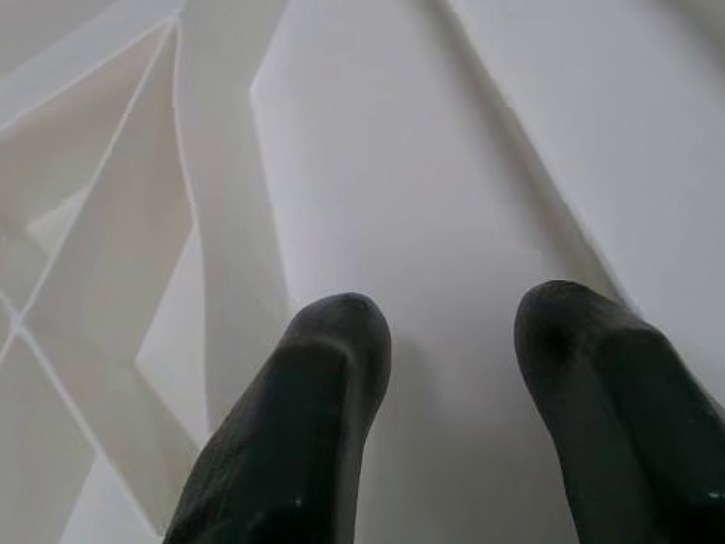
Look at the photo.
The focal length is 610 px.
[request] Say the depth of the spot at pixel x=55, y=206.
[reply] 191 mm, roughly.
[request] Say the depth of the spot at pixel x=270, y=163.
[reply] 172 mm, roughly.
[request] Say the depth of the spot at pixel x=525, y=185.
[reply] 129 mm, roughly.
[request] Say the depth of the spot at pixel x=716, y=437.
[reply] 58 mm, roughly.
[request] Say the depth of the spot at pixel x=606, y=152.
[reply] 121 mm, roughly.
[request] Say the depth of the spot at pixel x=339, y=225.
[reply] 151 mm, roughly.
